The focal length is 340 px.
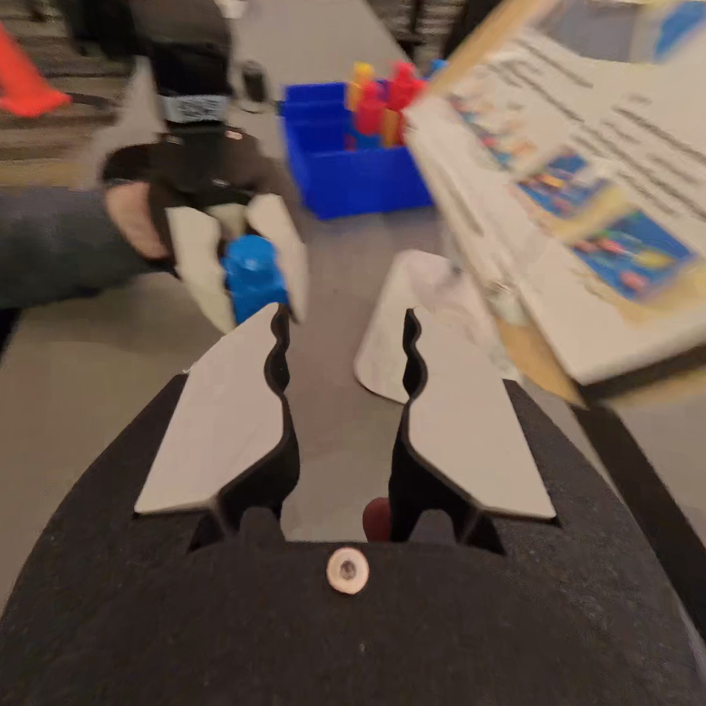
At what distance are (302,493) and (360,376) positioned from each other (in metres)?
0.125

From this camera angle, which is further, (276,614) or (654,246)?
(654,246)

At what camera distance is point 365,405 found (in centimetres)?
34.3

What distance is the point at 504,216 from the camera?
216mm

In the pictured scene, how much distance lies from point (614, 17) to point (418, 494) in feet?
1.059

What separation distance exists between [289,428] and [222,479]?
17mm

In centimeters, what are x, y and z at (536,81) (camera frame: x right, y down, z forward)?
(13.2, -19.8, 23.9)

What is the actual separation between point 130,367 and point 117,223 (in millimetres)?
144

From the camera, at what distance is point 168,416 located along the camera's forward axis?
0.078m

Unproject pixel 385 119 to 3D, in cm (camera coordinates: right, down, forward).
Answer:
(4.9, -37.1, 51.9)

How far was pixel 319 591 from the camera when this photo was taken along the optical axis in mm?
49

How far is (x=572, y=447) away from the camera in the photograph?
0.075 meters

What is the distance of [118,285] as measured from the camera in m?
0.407

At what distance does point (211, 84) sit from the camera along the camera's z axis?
0.613ft

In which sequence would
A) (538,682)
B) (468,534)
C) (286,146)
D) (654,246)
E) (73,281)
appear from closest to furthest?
(538,682), (468,534), (654,246), (73,281), (286,146)

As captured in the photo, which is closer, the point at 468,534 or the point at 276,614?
the point at 276,614

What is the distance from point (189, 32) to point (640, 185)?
0.239 m

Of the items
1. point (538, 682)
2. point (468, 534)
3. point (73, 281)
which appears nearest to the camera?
point (538, 682)

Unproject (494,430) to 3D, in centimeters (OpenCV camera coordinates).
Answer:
(3.2, 1.7, 7.8)

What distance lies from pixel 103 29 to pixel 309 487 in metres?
2.423

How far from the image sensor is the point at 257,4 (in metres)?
1.191

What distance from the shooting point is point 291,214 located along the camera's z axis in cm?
23.7
